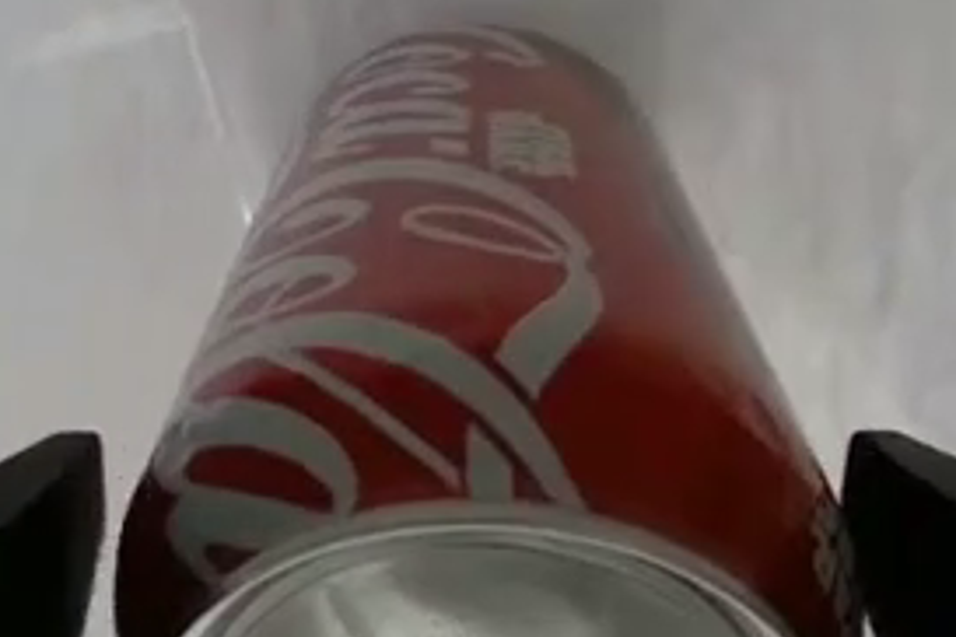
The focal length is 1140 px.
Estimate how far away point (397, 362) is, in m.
0.088
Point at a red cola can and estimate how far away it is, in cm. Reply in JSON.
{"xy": [492, 614], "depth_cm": 8.1}
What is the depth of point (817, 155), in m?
0.188
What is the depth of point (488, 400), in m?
0.085
